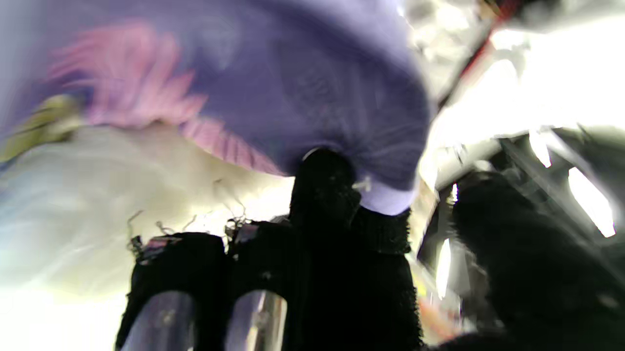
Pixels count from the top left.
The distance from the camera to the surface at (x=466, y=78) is 23.6 cm.
